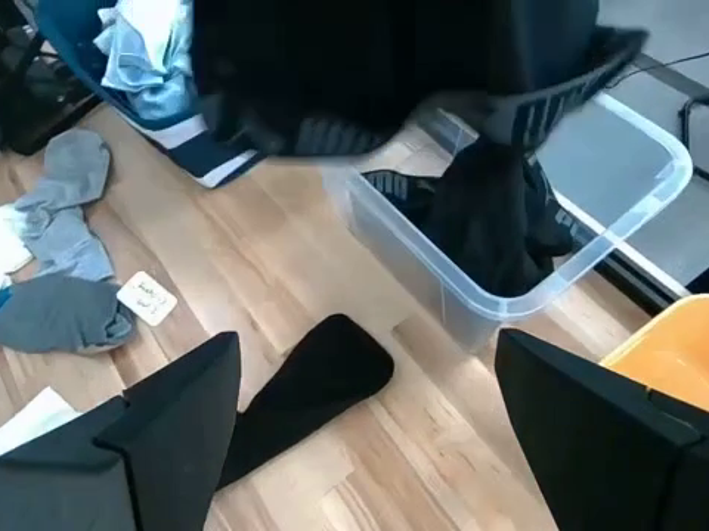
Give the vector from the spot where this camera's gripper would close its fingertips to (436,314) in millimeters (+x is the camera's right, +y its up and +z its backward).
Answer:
(69, -26, -331)

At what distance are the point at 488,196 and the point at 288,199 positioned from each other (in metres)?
0.236

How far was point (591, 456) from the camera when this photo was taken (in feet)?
0.250

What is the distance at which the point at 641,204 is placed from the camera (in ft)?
1.021

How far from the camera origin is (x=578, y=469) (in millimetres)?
80

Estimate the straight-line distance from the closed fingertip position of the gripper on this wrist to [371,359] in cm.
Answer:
31.5

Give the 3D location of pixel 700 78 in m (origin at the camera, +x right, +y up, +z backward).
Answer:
(1.163, 0.630, -1.654)

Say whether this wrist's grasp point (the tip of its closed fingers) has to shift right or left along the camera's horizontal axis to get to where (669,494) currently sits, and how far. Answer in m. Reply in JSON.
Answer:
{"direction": "right", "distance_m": 0.035}

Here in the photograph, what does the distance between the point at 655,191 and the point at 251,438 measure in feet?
1.135

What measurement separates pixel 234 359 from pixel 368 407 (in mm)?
334

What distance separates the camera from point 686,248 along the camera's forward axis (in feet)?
4.502

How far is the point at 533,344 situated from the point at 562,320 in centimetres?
36.9

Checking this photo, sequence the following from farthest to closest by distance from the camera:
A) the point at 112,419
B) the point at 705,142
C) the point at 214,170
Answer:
the point at 705,142
the point at 214,170
the point at 112,419

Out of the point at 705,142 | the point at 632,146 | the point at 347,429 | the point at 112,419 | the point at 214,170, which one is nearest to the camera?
the point at 112,419

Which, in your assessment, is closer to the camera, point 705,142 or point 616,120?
point 616,120

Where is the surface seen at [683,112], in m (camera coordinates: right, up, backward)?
(1.060, 0.495, -1.586)

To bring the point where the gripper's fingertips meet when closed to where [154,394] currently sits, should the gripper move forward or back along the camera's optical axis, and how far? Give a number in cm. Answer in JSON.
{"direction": "back", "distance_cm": 3.8}

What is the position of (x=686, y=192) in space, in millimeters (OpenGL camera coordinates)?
(980, 217, -1455)

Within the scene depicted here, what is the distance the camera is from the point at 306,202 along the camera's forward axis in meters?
0.519

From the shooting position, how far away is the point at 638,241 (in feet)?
4.564

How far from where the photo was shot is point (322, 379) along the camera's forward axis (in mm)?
411

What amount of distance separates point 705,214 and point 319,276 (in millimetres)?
1415

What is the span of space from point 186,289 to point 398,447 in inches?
10.07

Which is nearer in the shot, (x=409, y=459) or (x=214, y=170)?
(x=409, y=459)

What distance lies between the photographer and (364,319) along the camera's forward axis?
17.75 inches

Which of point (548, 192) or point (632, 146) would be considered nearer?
point (632, 146)

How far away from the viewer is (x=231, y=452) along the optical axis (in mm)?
387
